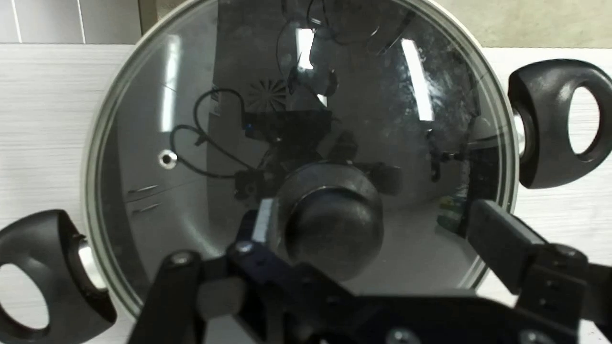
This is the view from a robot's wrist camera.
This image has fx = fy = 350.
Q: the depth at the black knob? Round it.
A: About 15 centimeters
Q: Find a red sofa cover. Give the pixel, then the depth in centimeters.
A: Can't see any red sofa cover
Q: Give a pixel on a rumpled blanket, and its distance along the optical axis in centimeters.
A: Not in frame
